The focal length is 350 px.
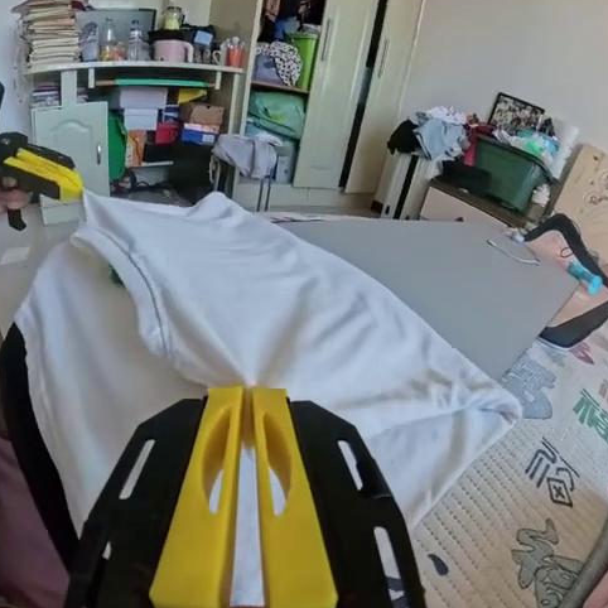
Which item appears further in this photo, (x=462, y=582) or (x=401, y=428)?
(x=401, y=428)

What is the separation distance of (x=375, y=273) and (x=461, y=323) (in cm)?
15.4

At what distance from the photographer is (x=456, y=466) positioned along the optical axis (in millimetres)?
274

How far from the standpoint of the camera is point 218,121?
215.9 centimetres

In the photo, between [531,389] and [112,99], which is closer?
[531,389]

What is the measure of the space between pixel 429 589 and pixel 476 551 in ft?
0.19

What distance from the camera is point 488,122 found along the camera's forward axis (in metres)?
2.22

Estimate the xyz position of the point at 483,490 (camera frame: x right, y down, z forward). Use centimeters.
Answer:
(16.6, 15.2, 26.6)

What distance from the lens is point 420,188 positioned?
7.095 feet

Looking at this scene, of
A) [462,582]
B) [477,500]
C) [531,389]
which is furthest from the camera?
[531,389]

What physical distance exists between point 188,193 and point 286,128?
2.678ft

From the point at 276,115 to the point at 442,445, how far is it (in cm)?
251.3

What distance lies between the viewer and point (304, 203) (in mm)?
2806

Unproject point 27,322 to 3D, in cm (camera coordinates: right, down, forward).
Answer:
(-28.7, 0.3, 30.3)

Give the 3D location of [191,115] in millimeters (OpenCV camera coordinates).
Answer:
(-658, -1231, 2088)

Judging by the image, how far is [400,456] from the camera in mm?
266

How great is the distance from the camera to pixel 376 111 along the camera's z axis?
2.62m

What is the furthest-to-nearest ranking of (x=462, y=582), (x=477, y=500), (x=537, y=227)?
(x=537, y=227), (x=477, y=500), (x=462, y=582)

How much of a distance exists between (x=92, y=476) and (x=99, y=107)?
7.106 feet

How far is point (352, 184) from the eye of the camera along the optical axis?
2.91 m

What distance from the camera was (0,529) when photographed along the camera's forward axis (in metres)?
0.34

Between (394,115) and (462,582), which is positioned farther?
(394,115)

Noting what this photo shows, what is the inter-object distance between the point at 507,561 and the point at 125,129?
2544 mm
